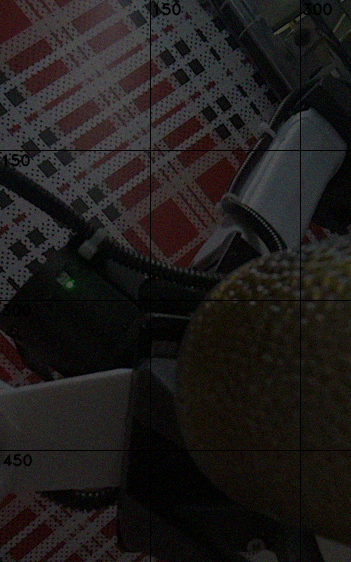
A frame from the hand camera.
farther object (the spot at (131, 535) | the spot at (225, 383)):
the spot at (131, 535)
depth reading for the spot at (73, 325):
23 cm
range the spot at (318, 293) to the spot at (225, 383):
2 cm
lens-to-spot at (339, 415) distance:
6 cm
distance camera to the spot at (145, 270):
26 cm
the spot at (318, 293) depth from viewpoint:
8 cm
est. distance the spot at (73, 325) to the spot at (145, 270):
5 cm
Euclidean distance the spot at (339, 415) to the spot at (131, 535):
11 cm
